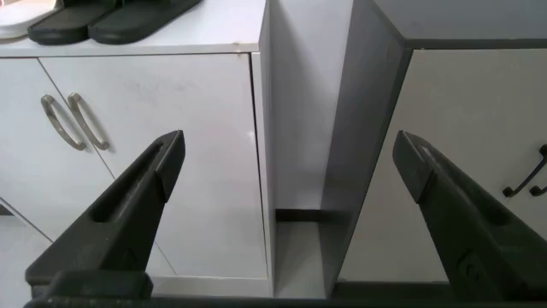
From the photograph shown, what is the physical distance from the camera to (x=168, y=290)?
0.788 m

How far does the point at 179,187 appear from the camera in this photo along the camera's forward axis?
0.491 metres

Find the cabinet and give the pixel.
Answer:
(211, 154)
